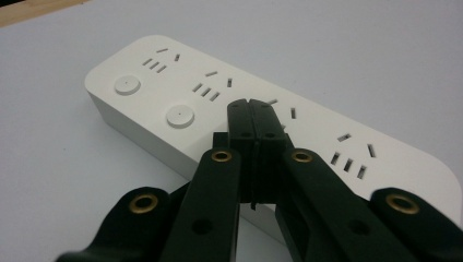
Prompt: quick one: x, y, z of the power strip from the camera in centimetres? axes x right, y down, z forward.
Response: (-4.0, -2.4, 13.8)

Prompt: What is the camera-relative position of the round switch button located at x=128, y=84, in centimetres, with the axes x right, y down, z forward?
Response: (-6.0, -2.7, 13.8)

